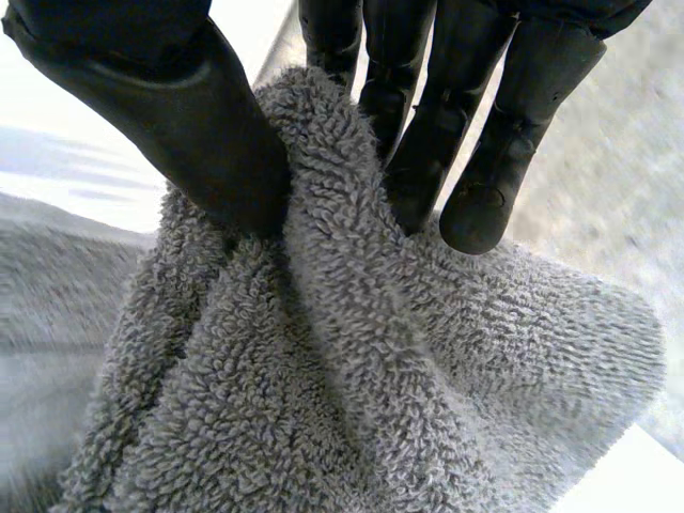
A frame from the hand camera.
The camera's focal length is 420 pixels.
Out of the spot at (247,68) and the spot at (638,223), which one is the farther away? The spot at (247,68).
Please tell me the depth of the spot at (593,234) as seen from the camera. ~52.1 cm.
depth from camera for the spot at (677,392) ~47.3 cm.
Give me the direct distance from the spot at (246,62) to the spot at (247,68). ~1.4 cm.
